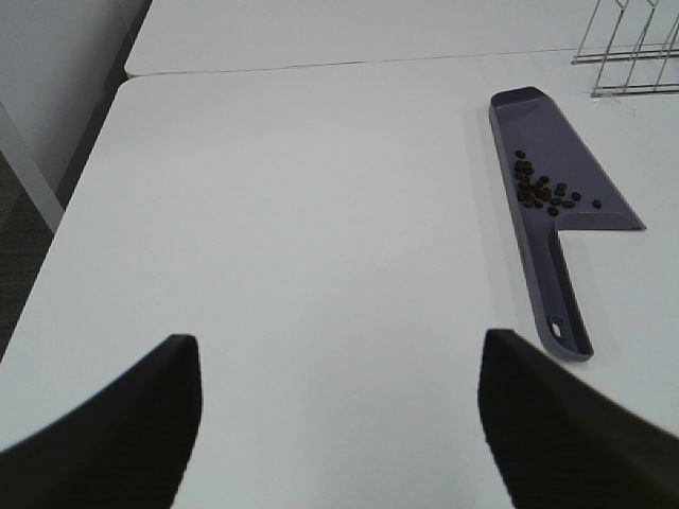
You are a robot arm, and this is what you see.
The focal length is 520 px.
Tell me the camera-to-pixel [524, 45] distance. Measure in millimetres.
673
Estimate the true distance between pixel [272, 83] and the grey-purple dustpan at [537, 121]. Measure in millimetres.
313
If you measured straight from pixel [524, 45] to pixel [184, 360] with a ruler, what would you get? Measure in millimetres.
680
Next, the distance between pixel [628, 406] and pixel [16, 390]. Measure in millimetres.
439
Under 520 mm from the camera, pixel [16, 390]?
Yes.
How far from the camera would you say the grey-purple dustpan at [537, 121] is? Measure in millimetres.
573
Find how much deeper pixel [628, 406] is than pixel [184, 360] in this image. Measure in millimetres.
253
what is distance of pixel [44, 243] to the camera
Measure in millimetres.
1516
